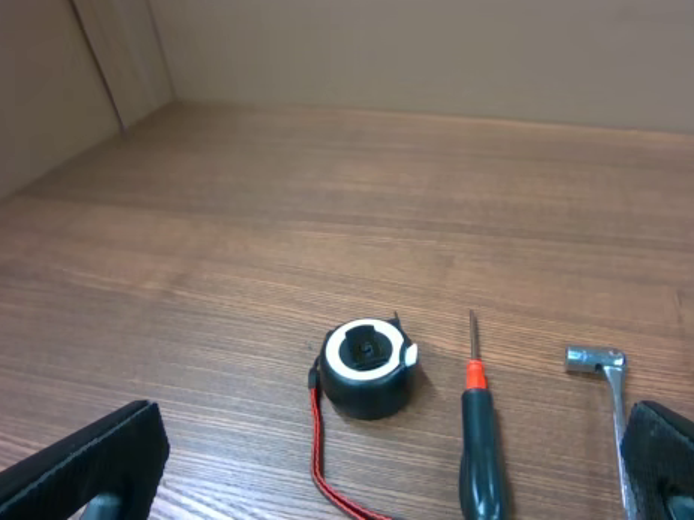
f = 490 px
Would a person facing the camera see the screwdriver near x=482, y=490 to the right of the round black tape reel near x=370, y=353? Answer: No
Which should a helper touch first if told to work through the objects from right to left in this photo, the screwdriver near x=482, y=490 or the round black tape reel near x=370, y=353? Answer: The screwdriver
